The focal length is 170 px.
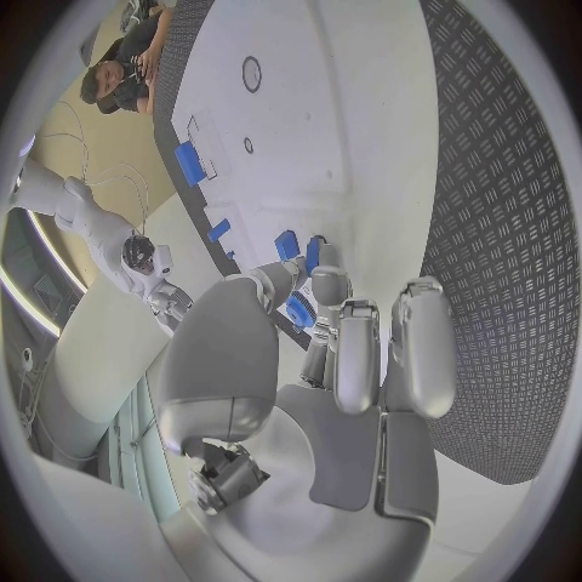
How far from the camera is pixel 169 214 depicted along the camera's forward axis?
3.841ft

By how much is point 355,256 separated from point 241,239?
0.638 feet

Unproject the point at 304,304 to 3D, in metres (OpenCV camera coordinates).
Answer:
(0.015, 0.014, 0.221)

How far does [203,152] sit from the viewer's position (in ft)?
0.507

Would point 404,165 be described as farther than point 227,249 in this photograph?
No

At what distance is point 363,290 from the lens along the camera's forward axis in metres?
0.134

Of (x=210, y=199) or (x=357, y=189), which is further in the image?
(x=210, y=199)

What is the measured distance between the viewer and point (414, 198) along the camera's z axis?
2.65 inches

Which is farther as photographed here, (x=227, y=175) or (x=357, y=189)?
(x=227, y=175)

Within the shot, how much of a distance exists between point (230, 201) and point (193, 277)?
4.176 ft

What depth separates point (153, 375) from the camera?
1222mm

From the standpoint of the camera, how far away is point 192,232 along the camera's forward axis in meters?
1.259

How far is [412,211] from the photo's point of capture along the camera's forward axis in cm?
7.2

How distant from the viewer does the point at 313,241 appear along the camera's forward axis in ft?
0.409

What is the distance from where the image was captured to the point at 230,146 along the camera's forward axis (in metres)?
0.143

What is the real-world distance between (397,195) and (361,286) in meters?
0.071

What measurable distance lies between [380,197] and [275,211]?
101 mm

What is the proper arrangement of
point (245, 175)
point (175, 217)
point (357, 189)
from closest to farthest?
point (357, 189) → point (245, 175) → point (175, 217)

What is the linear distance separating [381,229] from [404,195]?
0.024 meters

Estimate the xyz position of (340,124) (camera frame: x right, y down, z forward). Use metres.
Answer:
(0.025, -0.072, 0.069)

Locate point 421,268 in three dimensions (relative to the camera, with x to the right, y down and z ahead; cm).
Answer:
(8.6, -1.3, 9.1)

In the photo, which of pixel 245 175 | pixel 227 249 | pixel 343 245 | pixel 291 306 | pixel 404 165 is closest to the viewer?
pixel 404 165

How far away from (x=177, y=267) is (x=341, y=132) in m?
1.493
